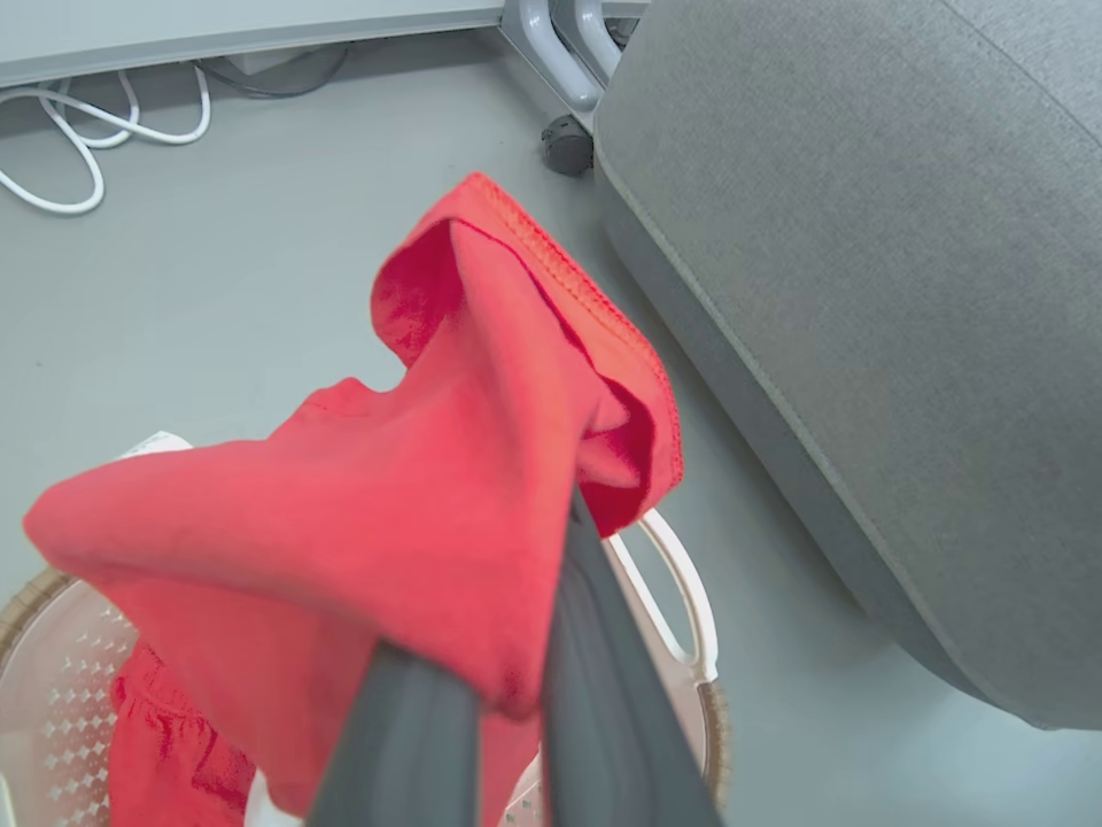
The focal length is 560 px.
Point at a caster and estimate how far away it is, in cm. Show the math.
Pixel: (566, 145)
Edges: (567, 116), (567, 176)
Span in the image = 176 − 116 = 60 px
Actual span ≈ 6.3 cm
Distance from the camera = focal length × actual span / span in the image = 560 × 6.3 / 60 = 58.8 cm
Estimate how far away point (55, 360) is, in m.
0.41
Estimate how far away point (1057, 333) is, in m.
0.26
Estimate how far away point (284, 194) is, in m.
0.53
